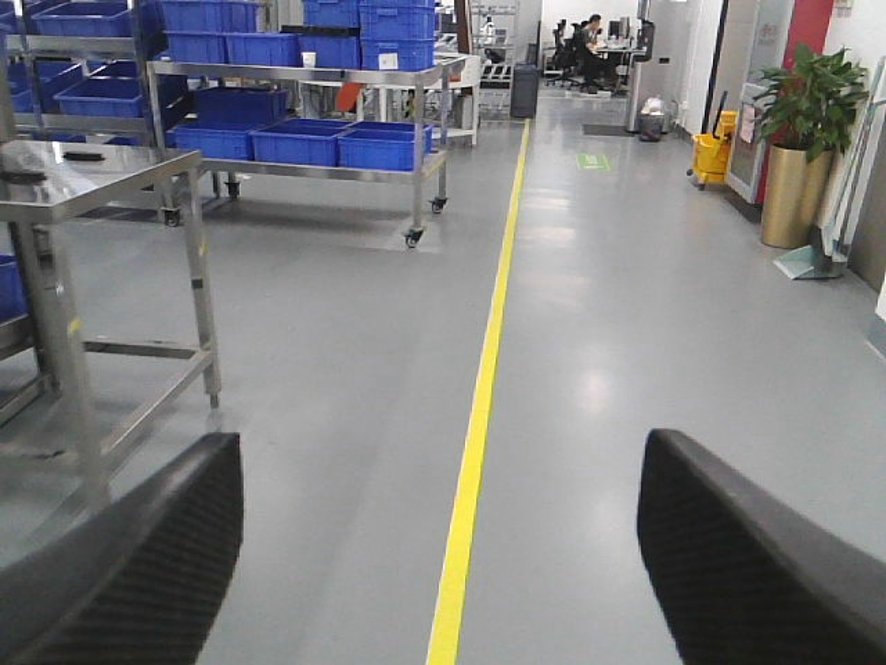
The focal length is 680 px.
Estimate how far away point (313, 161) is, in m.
3.67
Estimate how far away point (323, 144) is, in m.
3.62
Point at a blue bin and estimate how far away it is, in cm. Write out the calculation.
Pixel: (272, 49)
Opposite edges: (227, 49), (299, 49)
Span in pixels = 299 − 227 = 72 px
Actual span ≈ 37.4 cm
Distance from the camera = focal length × actual span ÷ span in pixels = 680 × 37.4 ÷ 72 = 353.2 cm
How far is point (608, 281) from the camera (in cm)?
327.8
